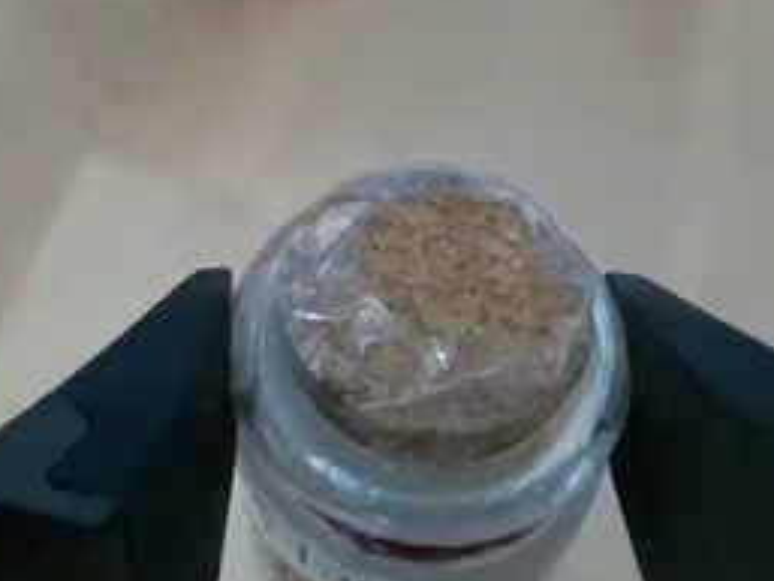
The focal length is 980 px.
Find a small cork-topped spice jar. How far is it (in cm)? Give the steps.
Location: (429, 371)
Endpoints: (242, 419), (621, 419)
Size in pixels = 621 - 242 = 379 px
True size ≈ 3.5 cm
Distance = focal length · true size / size in pixels = 980 · 3.5 / 379 = 9.1 cm
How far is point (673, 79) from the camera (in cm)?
24.4
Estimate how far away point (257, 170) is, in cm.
23.8
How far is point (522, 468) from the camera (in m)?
0.09
